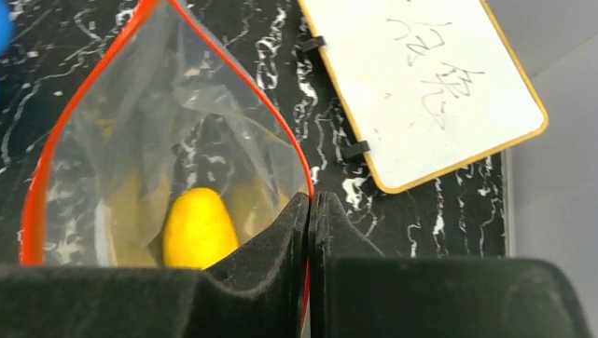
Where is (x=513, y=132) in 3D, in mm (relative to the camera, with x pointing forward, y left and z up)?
(437, -244, 41)

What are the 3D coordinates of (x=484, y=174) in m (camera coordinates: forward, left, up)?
(0.564, -0.269, -0.008)

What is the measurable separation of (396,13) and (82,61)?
35.9 cm

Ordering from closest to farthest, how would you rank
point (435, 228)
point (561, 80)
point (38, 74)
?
point (38, 74) → point (435, 228) → point (561, 80)

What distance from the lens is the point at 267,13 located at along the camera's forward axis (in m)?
0.53

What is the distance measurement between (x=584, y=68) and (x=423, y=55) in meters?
0.28

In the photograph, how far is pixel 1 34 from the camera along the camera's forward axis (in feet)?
0.94

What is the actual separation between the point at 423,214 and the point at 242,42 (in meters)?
0.31

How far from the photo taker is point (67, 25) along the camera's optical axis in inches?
17.17

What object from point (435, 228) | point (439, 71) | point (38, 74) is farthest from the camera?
point (435, 228)

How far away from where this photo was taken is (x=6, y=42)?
0.29 m

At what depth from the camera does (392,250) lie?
18.58 inches

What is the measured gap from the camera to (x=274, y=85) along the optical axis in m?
0.50

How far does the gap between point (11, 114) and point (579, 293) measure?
0.63m

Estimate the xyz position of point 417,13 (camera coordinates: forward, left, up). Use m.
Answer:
(0.485, -0.148, 0.194)

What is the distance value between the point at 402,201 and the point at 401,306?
0.49m

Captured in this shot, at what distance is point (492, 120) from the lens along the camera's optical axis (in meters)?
0.45

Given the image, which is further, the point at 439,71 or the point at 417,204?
the point at 417,204

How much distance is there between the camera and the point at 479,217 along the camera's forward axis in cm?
53.3

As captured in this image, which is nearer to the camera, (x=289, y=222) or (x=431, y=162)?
(x=289, y=222)

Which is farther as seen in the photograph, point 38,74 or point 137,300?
point 38,74

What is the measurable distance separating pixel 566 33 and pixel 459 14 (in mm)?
234

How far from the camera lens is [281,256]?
8.6 centimetres
